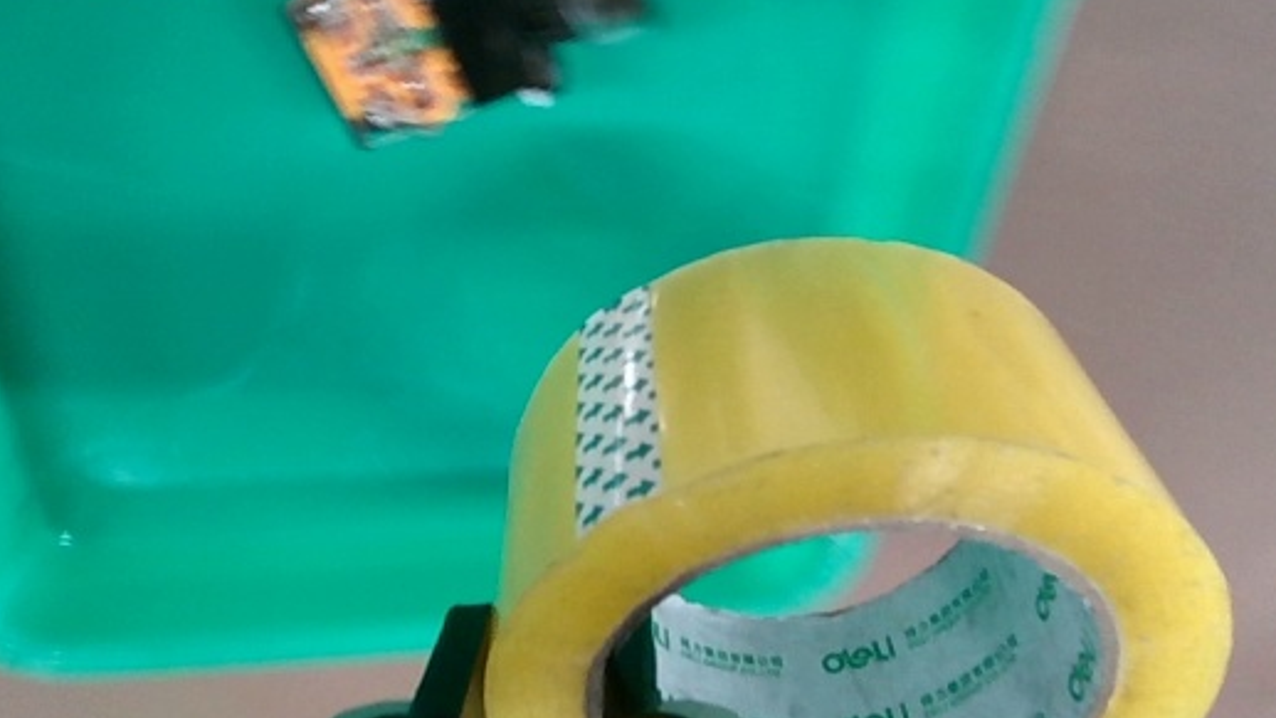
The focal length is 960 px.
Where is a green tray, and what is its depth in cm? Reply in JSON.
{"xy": [176, 363], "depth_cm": 24.9}
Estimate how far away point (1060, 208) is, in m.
0.264
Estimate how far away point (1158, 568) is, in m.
0.124
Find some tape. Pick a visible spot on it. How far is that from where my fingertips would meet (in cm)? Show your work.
Where the fingertips would meet: at (549, 661), depth: about 16.4 cm
Tape: at (803, 388), depth: about 11.8 cm
Ahead = object depth - fingertip depth = 11.8 - 16.4 = -4.6 cm
Right of the fingertips: about 3.4 cm
Down from the fingertips: about -5.1 cm
Total distance = sqrt(ahead^2 + right^2 + down^2) = sqrt((-4.6)^2 + 3.4^2 + (-5.1)^2) = 7.7 cm
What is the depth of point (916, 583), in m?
0.187
